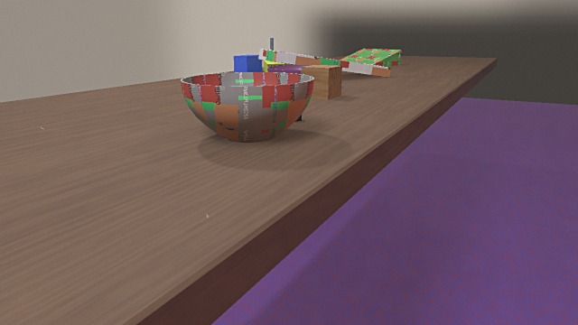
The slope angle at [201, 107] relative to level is 67°.
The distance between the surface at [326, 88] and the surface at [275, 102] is 275 millimeters.
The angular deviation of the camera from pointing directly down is 73°.
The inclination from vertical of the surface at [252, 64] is 0°.
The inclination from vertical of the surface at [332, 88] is 0°.
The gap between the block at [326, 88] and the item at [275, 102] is 174 millimeters.
